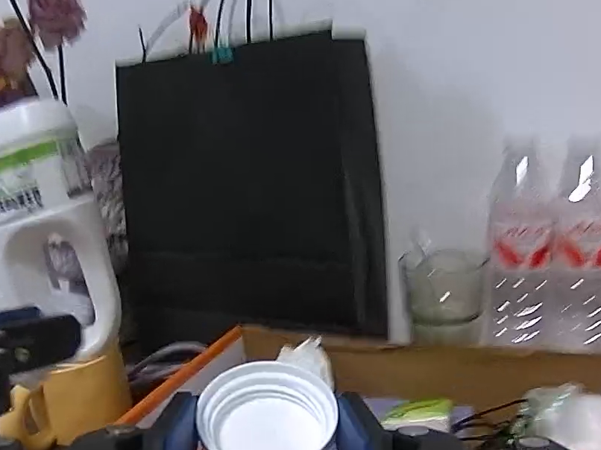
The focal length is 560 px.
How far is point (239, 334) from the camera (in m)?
0.49
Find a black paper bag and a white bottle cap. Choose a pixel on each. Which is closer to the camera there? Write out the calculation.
Black paper bag: pixel (247, 185), depth ~ 50.5 cm
White bottle cap: pixel (266, 426), depth ~ 13.5 cm
Depths: 13.5 < 50.5
Closer to the camera: white bottle cap
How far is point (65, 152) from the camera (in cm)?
40.3
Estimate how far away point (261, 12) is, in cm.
54.5
